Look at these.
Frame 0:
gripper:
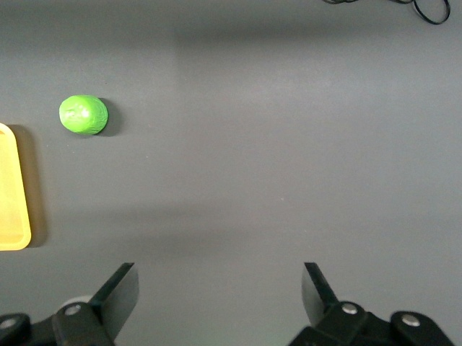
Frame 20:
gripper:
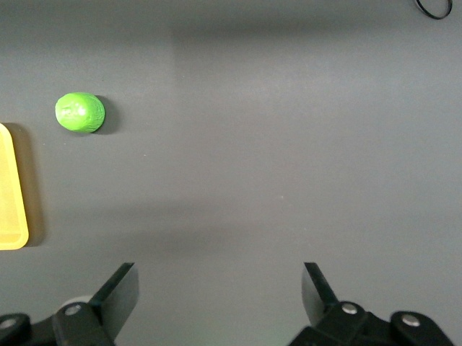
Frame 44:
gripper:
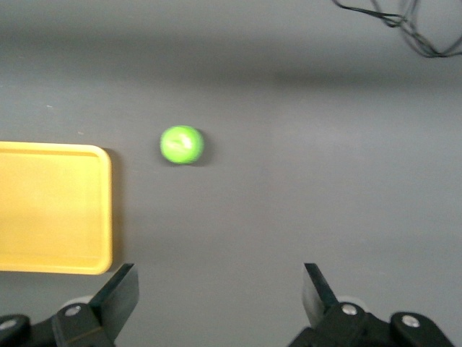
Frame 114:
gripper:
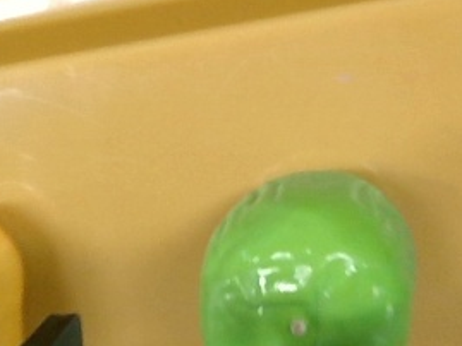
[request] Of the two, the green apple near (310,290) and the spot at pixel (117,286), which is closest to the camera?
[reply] green apple near (310,290)
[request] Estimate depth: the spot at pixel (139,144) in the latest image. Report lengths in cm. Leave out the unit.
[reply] 25.5
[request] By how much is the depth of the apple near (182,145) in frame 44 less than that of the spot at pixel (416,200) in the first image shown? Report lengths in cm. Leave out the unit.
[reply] 8.3
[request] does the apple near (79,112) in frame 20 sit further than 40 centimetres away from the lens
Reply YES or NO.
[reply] YES
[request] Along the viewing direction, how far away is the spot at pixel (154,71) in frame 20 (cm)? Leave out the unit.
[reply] 53.6
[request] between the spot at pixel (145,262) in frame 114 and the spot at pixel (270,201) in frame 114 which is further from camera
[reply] spot at pixel (145,262) in frame 114
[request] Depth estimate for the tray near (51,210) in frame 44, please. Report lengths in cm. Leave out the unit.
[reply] 57.9
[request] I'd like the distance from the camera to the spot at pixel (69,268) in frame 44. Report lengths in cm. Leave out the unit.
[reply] 57.1
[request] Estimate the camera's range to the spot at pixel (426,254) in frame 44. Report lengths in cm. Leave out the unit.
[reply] 59.5
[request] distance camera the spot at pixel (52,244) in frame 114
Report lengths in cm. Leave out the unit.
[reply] 26.5
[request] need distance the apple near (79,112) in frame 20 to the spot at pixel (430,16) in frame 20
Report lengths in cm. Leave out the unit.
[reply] 66.6
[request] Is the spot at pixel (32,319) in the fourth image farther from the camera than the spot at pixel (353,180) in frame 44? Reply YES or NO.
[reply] NO
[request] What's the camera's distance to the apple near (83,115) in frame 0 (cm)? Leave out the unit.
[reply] 49.8
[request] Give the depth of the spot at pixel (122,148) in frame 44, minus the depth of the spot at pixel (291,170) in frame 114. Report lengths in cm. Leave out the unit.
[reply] 32.1
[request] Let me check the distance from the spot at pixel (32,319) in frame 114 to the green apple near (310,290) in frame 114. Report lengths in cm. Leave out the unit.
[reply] 14.1
